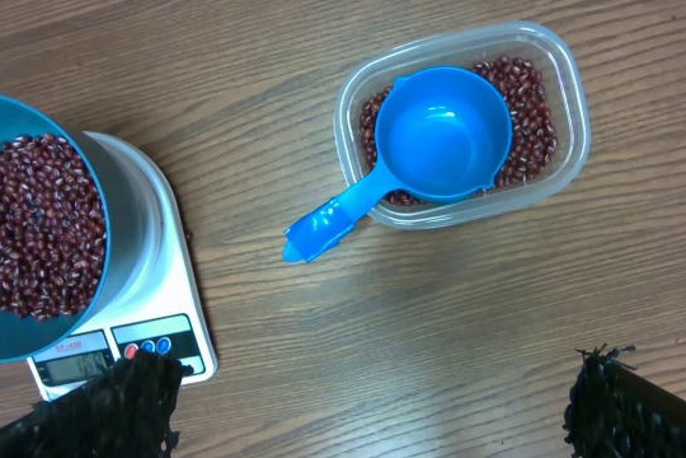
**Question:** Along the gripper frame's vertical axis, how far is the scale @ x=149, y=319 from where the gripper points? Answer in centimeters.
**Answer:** Move the gripper 13.7 centimeters down.

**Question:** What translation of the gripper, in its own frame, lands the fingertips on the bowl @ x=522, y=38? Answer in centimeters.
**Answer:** Shift 9.1 centimeters to the right, 7.2 centimeters up and 21.9 centimeters forward.

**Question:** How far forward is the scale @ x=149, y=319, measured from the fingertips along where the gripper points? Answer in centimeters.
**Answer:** Something like 20.0 centimeters.

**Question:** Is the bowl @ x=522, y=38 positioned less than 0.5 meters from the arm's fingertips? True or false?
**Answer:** True.

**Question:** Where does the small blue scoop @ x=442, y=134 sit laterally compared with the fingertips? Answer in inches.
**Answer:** From here, 1.8 inches to the right.

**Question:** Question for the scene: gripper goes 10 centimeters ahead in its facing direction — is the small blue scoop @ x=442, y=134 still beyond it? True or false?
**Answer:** True.

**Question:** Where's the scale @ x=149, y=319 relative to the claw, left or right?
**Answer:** The answer is left.

